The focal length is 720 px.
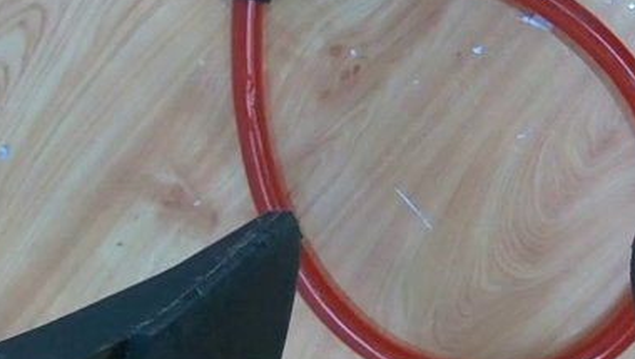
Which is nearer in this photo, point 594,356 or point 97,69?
point 594,356

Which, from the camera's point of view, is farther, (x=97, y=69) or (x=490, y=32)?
(x=97, y=69)

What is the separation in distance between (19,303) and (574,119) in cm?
25.1

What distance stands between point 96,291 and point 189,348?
245 millimetres

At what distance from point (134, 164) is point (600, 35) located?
20.1 cm

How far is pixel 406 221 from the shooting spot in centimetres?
30.4

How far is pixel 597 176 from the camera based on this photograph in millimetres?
285

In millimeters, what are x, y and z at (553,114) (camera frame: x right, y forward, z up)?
(97, 285, 27)

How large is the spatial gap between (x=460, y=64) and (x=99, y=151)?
0.513ft

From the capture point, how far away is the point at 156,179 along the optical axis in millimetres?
324

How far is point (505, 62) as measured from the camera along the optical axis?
28.7 cm

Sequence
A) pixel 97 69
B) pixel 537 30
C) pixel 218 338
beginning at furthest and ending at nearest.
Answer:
pixel 97 69, pixel 537 30, pixel 218 338

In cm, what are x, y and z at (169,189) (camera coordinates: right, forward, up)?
(-6.0, 32.3, -0.4)

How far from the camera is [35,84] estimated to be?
0.328 m

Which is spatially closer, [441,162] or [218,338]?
[218,338]

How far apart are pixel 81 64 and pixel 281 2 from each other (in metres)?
0.089

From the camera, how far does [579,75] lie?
11.07 inches

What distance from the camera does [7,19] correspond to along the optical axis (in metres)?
0.327

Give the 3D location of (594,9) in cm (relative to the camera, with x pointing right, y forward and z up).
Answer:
(11.2, 27.6, 6.9)

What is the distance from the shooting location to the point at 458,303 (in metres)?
0.305

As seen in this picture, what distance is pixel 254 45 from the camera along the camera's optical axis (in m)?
0.295

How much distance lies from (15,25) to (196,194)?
102 mm

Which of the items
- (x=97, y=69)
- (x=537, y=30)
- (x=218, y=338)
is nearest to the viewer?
(x=218, y=338)
